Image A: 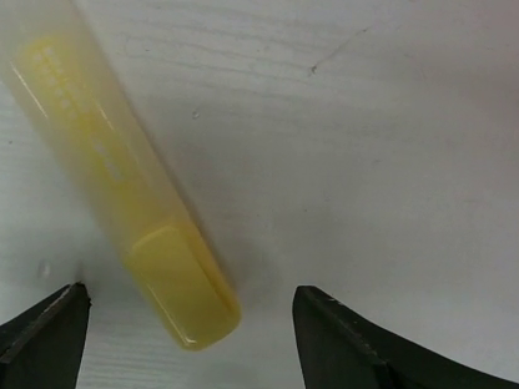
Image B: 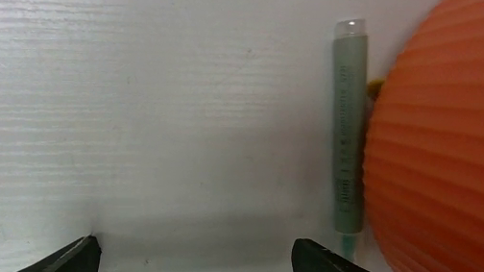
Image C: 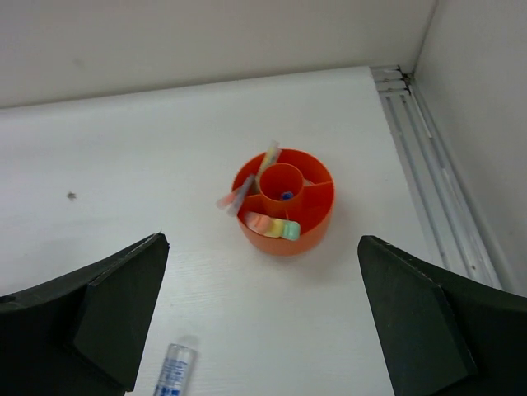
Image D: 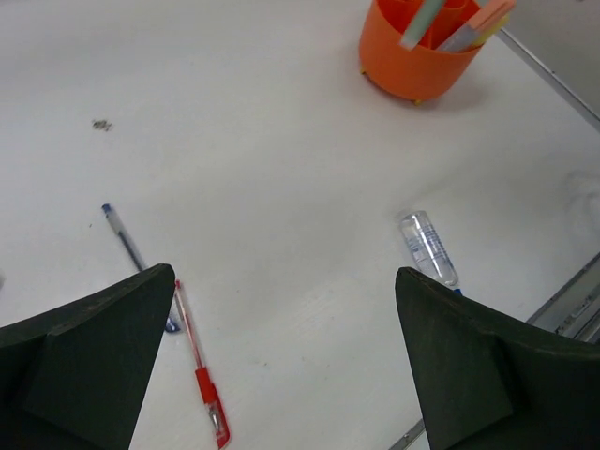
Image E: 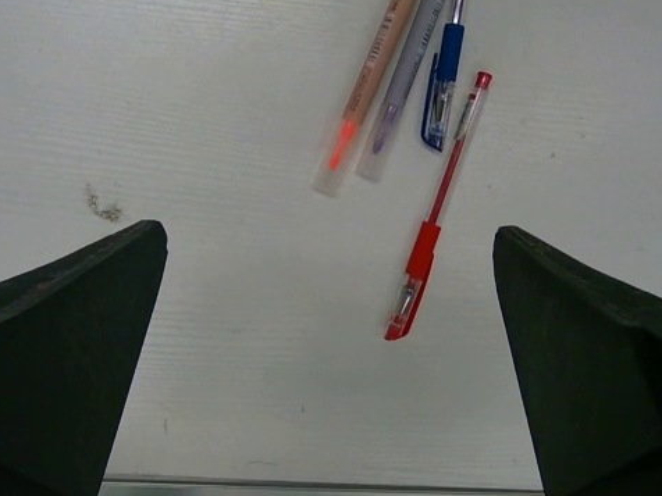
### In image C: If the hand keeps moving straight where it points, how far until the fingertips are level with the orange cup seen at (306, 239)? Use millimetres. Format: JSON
{"answer_mm": 160}

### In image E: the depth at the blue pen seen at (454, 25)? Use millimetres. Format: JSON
{"answer_mm": 276}

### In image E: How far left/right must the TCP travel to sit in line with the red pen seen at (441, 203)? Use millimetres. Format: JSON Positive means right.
{"right_mm": 55}

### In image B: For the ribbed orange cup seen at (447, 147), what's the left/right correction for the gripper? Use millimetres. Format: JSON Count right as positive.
{"right_mm": 67}

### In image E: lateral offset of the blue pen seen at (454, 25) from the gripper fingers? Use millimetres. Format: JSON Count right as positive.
{"right_mm": 59}

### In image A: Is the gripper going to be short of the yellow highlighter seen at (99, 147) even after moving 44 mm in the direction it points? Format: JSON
{"answer": false}

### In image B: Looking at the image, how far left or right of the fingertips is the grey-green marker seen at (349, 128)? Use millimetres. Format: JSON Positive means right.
{"right_mm": 59}

